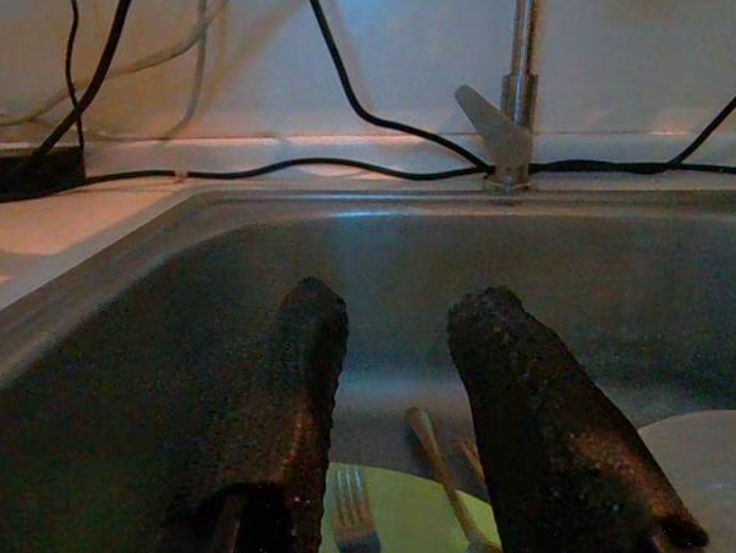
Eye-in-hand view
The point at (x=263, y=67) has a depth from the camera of 43 cm.
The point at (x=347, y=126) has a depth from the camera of 45 cm.
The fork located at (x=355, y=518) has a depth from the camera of 31 cm.
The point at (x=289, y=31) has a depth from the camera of 42 cm.
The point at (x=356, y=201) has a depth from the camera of 39 cm.
